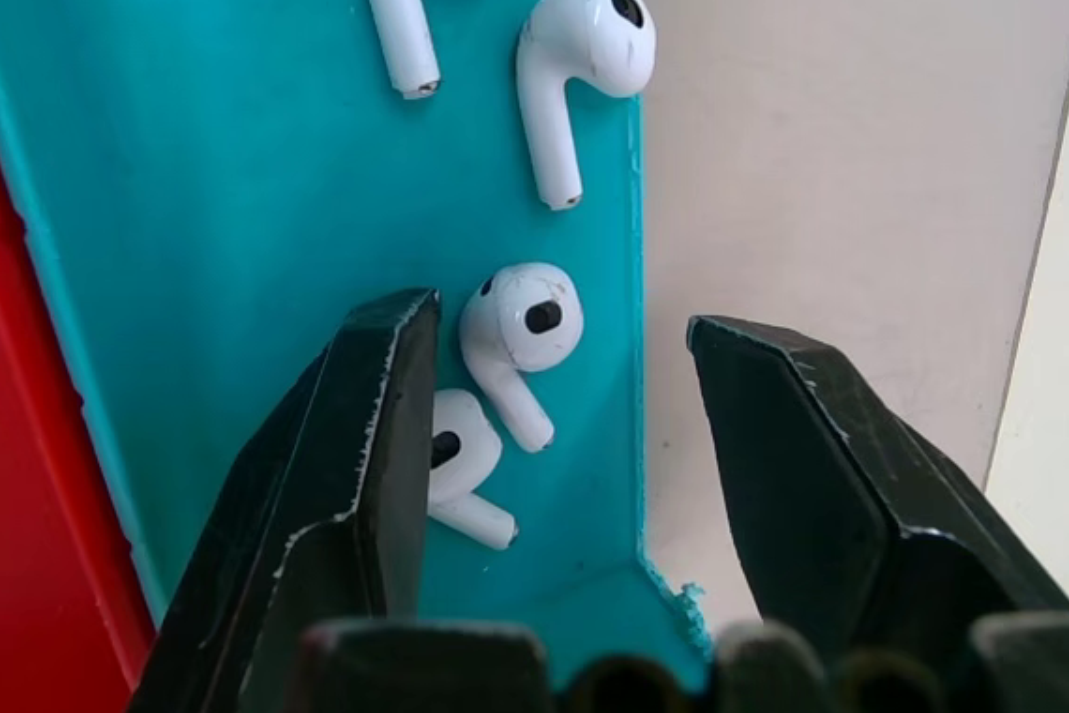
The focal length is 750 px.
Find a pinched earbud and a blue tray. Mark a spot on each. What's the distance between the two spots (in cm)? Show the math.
Pinched earbud: pixel (520, 325), depth: about 10.6 cm
Blue tray: pixel (225, 177), depth: about 9.1 cm
Gap across the image: about 4.1 cm
Depth gap = 10.6 - 9.1 = 1.5 cm
Distance = sqrt(gap across the image^2 + depth gap^2) = sqrt(4.1^2 + 1.5^2) = 4.4 cm
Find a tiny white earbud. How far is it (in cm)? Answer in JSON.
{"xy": [591, 30], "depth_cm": 9.4}
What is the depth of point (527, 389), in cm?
11.8
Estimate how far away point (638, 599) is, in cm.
13.5
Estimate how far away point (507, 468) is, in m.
0.124
